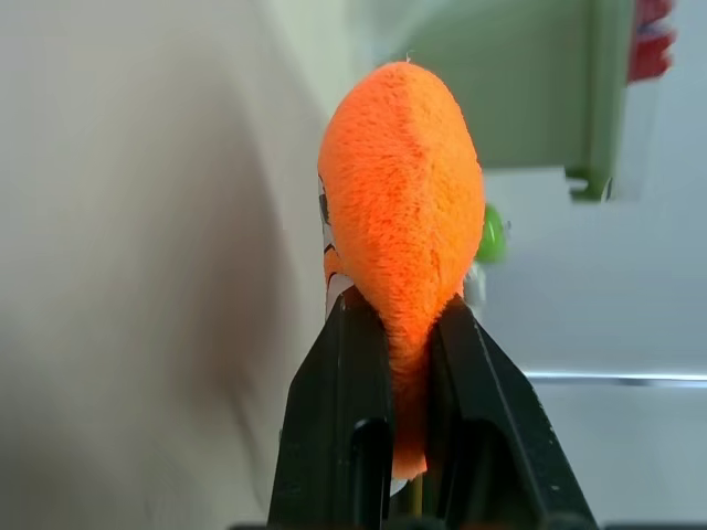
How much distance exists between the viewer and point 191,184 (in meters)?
0.12

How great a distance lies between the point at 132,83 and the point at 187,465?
0.323 ft

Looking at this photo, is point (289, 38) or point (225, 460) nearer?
point (225, 460)

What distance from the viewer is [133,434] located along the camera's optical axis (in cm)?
9.8

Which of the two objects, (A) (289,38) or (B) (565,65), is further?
(B) (565,65)

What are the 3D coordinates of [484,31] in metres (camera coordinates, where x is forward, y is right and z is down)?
(0.265, 0.081, -0.145)

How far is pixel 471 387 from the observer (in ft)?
0.20

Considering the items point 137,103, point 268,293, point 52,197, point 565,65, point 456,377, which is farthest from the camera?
point 565,65

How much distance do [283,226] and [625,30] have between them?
223mm

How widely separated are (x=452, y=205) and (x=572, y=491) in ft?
0.15

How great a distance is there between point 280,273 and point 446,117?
10.1cm

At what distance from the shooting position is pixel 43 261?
0.08 m

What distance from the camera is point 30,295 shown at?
0.267 feet

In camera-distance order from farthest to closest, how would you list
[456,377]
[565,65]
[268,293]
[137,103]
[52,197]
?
[565,65] > [268,293] > [137,103] > [52,197] > [456,377]

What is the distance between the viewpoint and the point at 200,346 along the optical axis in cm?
12.1

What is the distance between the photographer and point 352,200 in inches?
2.90

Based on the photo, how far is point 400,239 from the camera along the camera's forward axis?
7.0cm

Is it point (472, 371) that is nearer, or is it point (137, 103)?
point (472, 371)

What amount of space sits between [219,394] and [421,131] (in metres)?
0.09

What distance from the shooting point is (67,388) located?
0.09 m

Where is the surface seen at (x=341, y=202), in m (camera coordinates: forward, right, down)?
(0.075, -0.002, -0.011)

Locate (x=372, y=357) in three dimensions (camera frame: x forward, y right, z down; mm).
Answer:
(65, 3, 13)

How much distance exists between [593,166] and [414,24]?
15.1 centimetres
